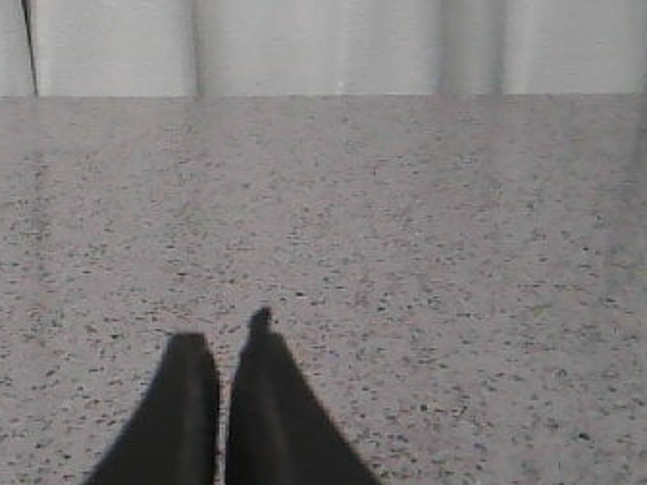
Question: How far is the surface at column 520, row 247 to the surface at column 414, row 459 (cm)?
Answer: Straight-line distance, the surface at column 520, row 247 to the surface at column 414, row 459: 15.1 cm.

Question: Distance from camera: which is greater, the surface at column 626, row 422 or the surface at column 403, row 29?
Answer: Between the surface at column 626, row 422 and the surface at column 403, row 29, the object deeper in the scene is the surface at column 403, row 29.

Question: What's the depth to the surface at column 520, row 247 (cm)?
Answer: The surface at column 520, row 247 is at a depth of 41.0 cm.

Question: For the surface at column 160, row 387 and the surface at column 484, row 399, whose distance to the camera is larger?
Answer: Measured from the camera, the farther of the surface at column 160, row 387 and the surface at column 484, row 399 is the surface at column 484, row 399.

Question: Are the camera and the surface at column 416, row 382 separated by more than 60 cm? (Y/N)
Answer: N

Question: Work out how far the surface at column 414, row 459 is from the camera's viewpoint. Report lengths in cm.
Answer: The surface at column 414, row 459 sits 28.3 cm from the camera.

